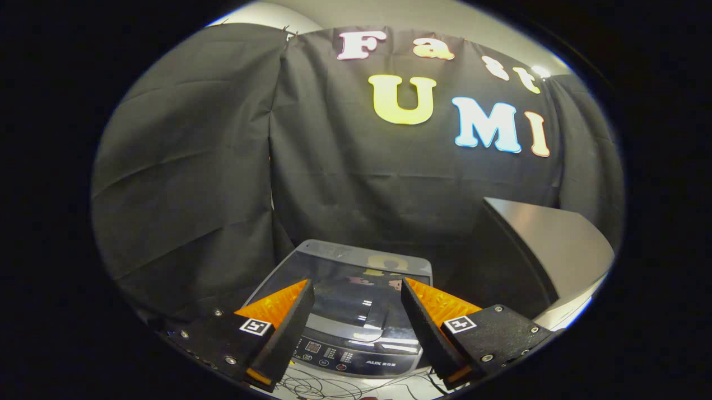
(1) Camera distance of the spot at pixel x=327, y=245?
Solution: 47.1 cm
(2) Depth to the spot at pixel x=495, y=156, please.
Solution: 66.6 cm
(3) Compare the spot at pixel x=428, y=225 with the spot at pixel x=256, y=306: which one is closer to the camera?
Solution: The spot at pixel x=256, y=306
(4) Depth estimate for the spot at pixel x=412, y=166, please.
Solution: 78.6 cm
(5) The spot at pixel x=327, y=245 is how far from the spot at pixel x=457, y=232?
Solution: 66.7 cm
(6) Order the spot at pixel x=259, y=146 and the spot at pixel x=457, y=232 by distance to the camera: which is closest?
Solution: The spot at pixel x=259, y=146
(7) how far apart the spot at pixel x=259, y=146 and the spot at pixel x=412, y=166
Solution: 68.0 cm
